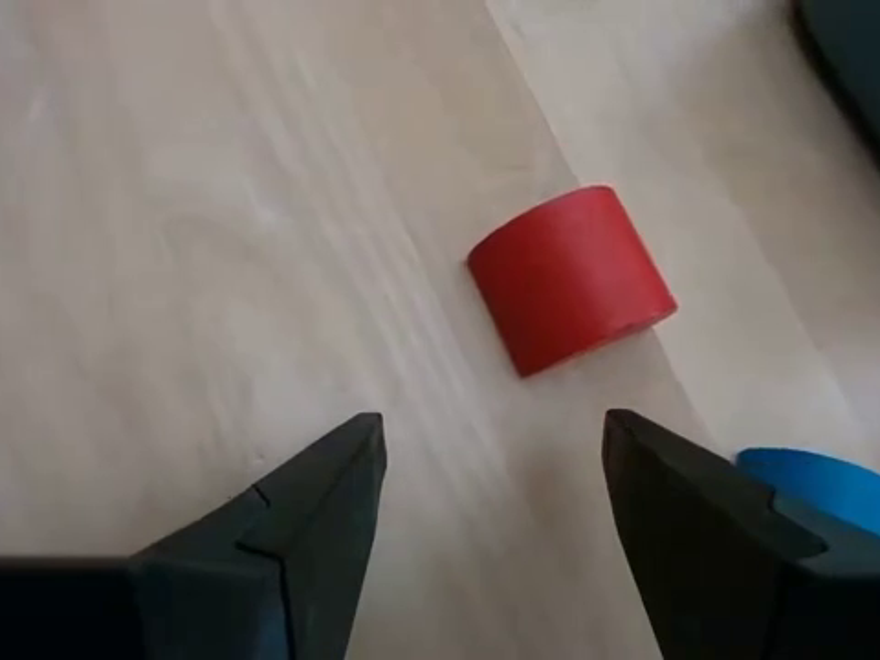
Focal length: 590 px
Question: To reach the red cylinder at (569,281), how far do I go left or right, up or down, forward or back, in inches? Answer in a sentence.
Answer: That's 0.6 inches right, 1.0 inches up and 0.6 inches forward.

